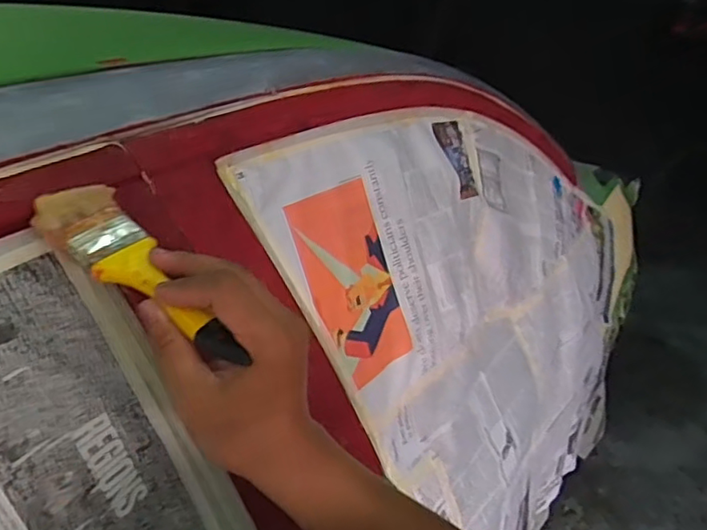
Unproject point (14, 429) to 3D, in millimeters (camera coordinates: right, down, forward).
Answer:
(-207, 100, 351)

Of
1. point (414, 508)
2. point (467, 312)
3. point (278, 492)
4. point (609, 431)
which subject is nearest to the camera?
point (278, 492)

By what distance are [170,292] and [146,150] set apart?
17.0 cm

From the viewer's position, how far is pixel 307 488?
35.0 centimetres

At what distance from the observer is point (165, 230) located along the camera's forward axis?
445mm

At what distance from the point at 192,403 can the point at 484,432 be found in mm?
604

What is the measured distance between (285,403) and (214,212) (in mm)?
211

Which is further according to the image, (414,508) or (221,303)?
(414,508)

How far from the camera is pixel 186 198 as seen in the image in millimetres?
464

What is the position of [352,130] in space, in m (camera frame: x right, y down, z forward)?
(-0.001, -0.152, 0.659)

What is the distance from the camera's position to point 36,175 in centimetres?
38.2

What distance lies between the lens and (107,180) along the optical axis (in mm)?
418

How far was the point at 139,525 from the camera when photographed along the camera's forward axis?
1.335 feet

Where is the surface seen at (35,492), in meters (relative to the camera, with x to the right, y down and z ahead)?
(-0.196, 0.141, 0.355)

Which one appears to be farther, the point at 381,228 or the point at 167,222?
the point at 381,228

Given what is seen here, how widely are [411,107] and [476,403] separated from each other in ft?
1.39

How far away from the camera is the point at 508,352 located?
946mm

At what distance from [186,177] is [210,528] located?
279mm

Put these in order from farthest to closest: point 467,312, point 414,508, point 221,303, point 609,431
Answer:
point 609,431
point 467,312
point 414,508
point 221,303

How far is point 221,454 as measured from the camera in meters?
0.34

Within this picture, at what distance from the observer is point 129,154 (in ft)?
1.43

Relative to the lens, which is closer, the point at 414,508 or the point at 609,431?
the point at 414,508

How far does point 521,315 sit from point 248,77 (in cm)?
65.3
